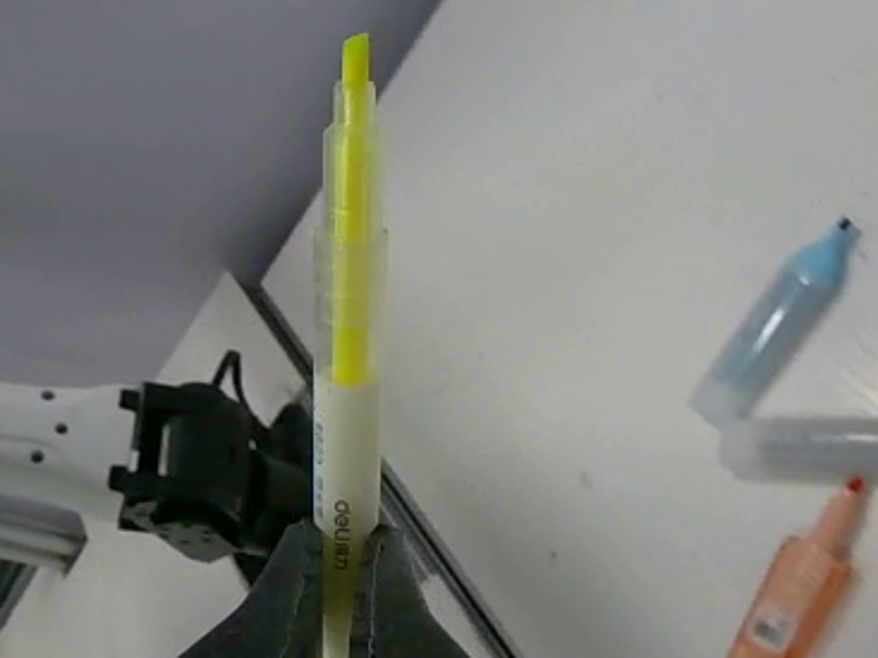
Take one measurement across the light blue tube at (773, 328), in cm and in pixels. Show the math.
Real span ≈ 10.4 cm
Opposite edges: (706, 419), (852, 224)
Apparent span = √((852 - 706)² + (419 - 224)²) = 244 px
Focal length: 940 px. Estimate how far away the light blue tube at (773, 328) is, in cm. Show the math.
Distance = focal length × real span / apparent span = 940 × 10.4 / 244 = 40.1 cm
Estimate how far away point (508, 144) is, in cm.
60.0
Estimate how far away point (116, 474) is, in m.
0.492
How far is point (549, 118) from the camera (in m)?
0.578
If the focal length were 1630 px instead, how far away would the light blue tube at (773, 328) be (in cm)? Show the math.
Distance = focal length × real span / apparent span = 1630 × 10.4 / 244 = 69.5 cm
